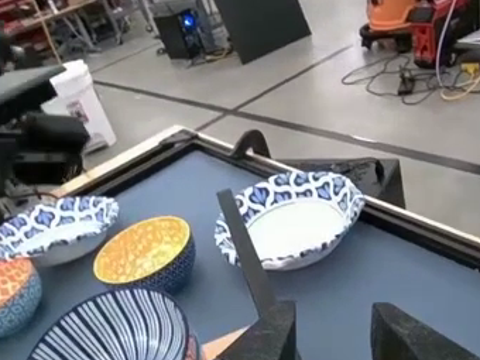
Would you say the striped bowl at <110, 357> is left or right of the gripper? Left.
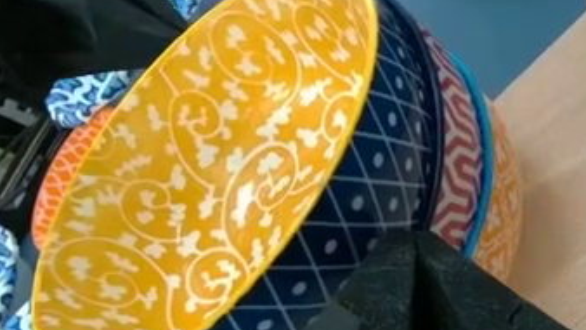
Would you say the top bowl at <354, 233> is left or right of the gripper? Left.
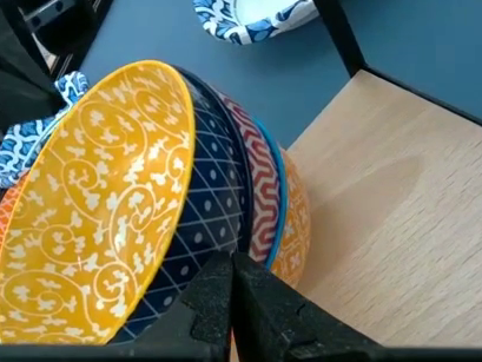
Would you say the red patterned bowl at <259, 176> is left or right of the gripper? Right.
